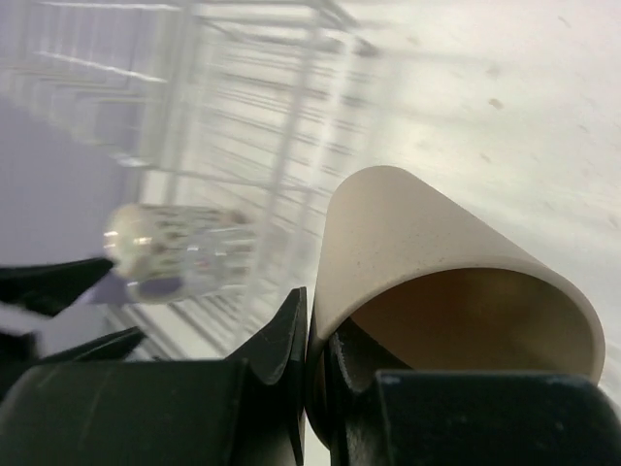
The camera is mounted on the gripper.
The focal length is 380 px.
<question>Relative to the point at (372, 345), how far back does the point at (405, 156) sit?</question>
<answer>Roughly 28.6 cm farther from the camera.</answer>
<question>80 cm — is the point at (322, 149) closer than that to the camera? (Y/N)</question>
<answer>Y.</answer>
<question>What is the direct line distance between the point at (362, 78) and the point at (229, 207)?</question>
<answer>My estimate is 25.6 cm.</answer>
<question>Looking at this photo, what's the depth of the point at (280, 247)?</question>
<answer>The camera is 48.4 cm from the point at (280, 247).</answer>
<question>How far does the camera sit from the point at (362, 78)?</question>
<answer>40.5 cm, roughly.</answer>
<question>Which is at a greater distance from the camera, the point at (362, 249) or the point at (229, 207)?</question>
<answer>The point at (229, 207) is further away.</answer>
